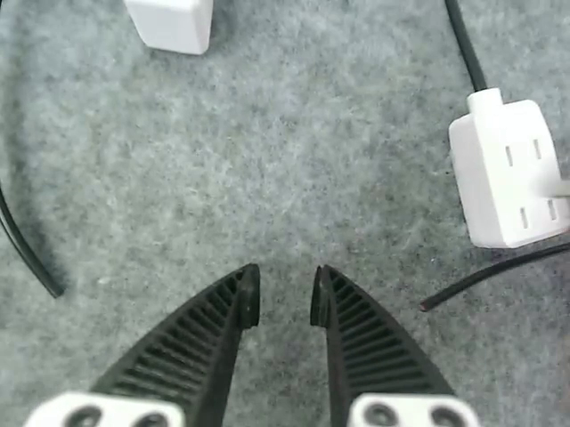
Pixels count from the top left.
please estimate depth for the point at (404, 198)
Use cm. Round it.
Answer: ~16 centimetres
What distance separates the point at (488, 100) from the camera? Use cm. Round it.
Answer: ~15 centimetres
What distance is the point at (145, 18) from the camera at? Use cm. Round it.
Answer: ~12 centimetres
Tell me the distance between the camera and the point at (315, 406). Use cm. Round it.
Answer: ~14 centimetres
